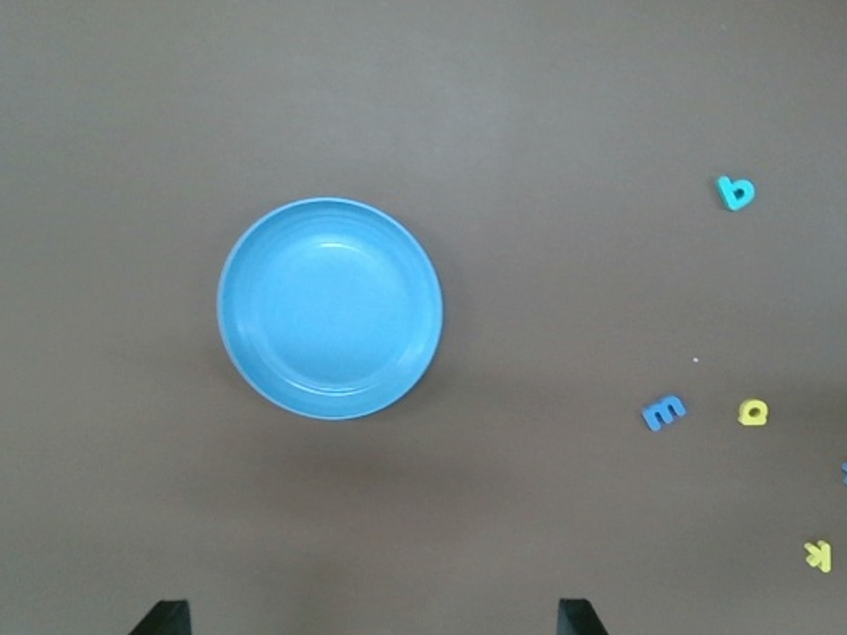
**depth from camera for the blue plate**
Approx. 56.7cm

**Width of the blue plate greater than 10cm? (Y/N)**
Y

